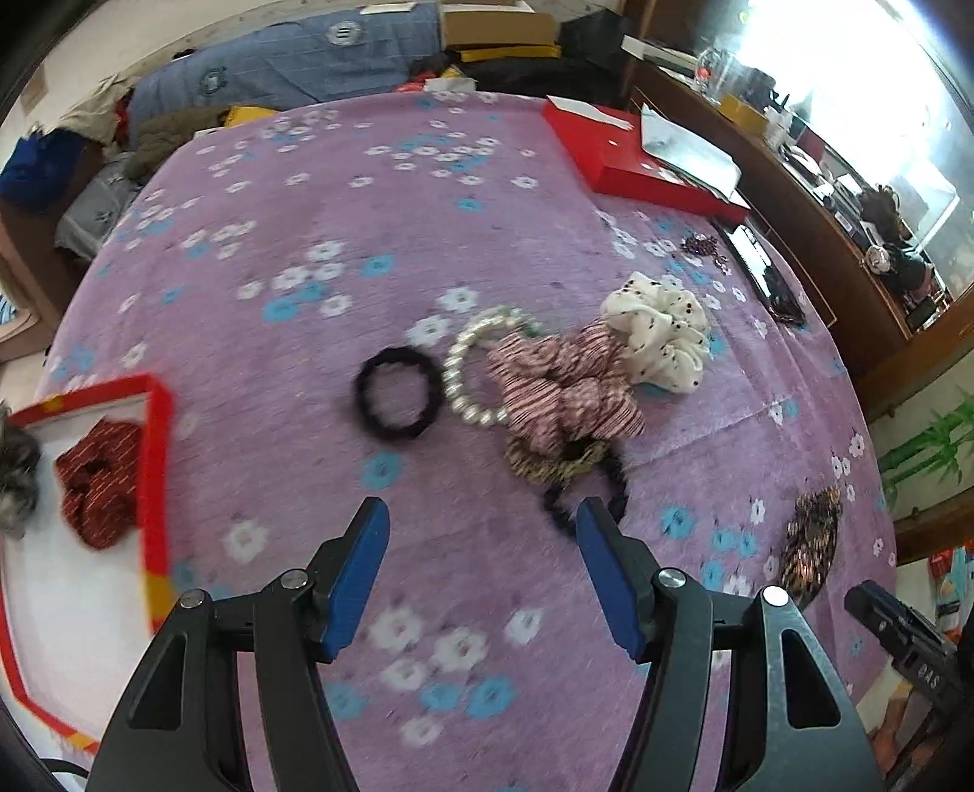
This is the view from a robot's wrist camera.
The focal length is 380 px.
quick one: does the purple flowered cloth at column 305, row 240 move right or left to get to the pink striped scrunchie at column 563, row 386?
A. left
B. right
B.
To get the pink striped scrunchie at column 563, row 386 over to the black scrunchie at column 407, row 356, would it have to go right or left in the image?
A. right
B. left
B.
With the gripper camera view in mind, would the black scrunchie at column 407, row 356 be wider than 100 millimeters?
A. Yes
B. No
B.
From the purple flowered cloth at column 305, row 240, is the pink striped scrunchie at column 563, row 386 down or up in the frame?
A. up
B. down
B.
